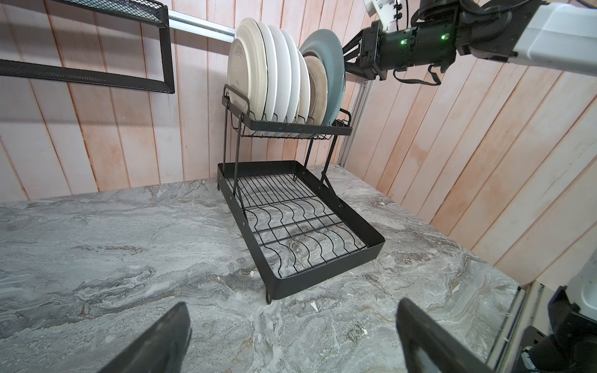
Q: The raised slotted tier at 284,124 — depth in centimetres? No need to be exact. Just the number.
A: 41
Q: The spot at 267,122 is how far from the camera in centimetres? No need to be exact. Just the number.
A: 39
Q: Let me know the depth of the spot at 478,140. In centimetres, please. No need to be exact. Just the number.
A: 64
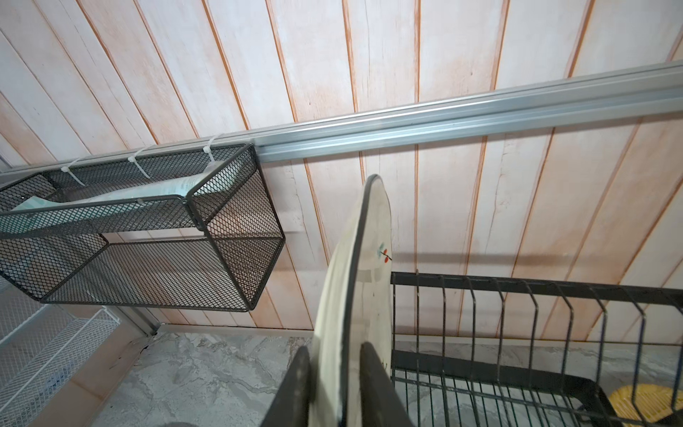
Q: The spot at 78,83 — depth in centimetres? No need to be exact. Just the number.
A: 30
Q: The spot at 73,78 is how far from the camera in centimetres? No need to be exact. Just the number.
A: 30
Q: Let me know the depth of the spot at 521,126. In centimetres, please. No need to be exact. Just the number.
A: 22
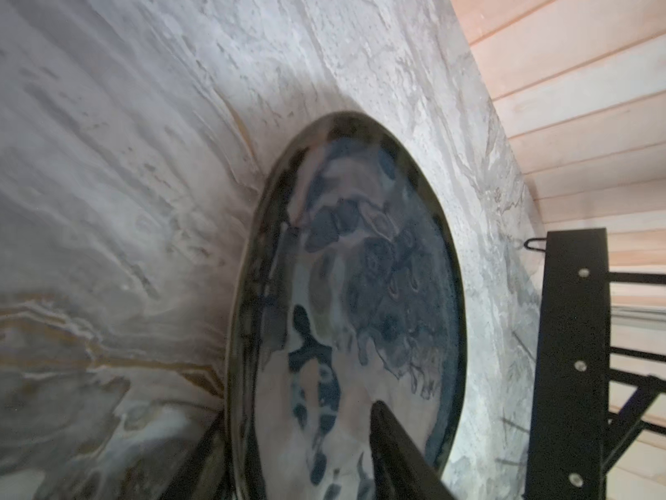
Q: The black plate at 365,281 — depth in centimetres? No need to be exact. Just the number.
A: 13
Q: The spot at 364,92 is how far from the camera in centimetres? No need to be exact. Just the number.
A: 15
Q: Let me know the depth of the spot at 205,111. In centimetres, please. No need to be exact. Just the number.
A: 9
